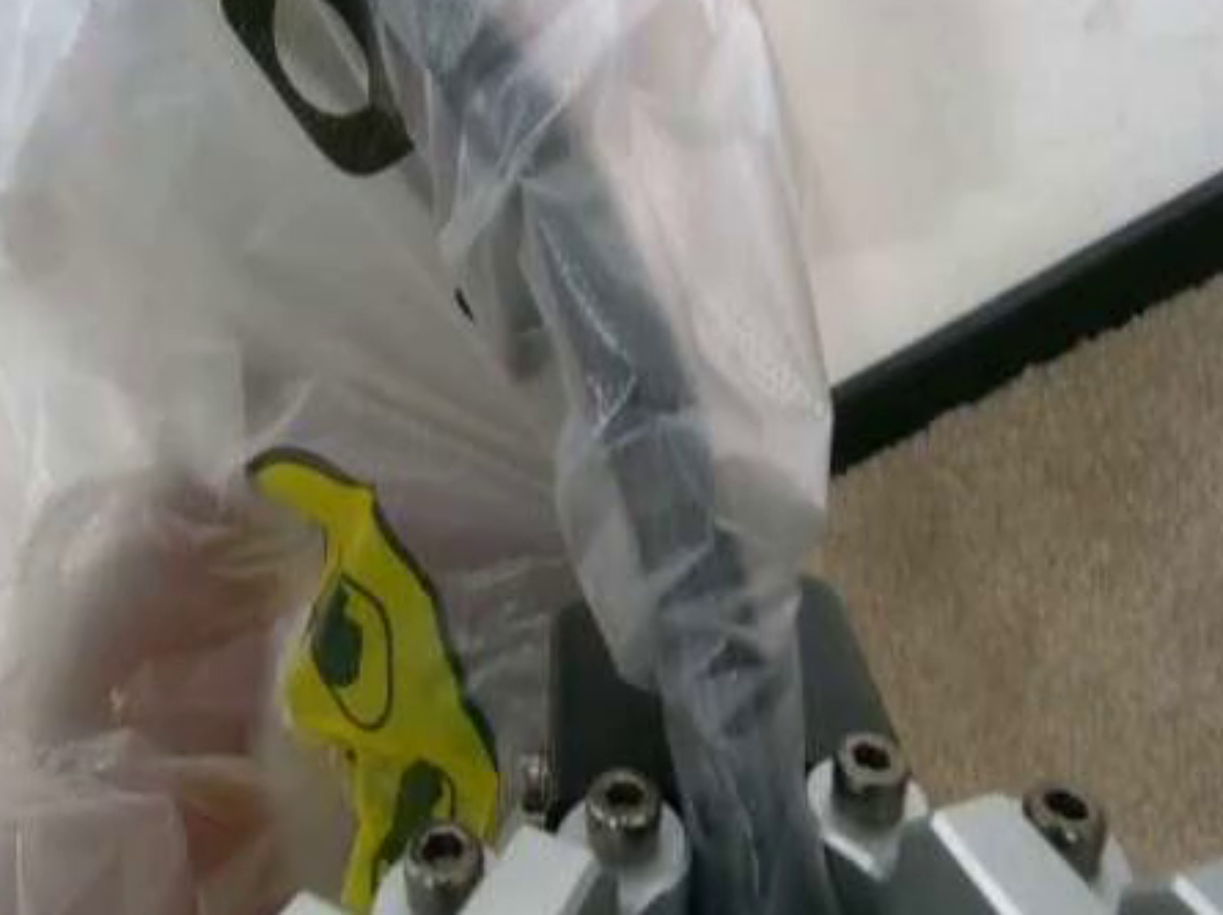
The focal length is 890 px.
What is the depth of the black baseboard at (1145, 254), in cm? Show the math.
True size ≈ 4.4 cm
Opposite edges: (1130, 226), (1169, 295)
Apparent size = √((1169 − 1130)² + (295 − 226)²) = 79 px
Depth = focal length × true size ÷ apparent size = 890 × 4.4 ÷ 79 = 49.6 cm
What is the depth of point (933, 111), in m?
0.45
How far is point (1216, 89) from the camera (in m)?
0.46
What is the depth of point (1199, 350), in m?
0.49
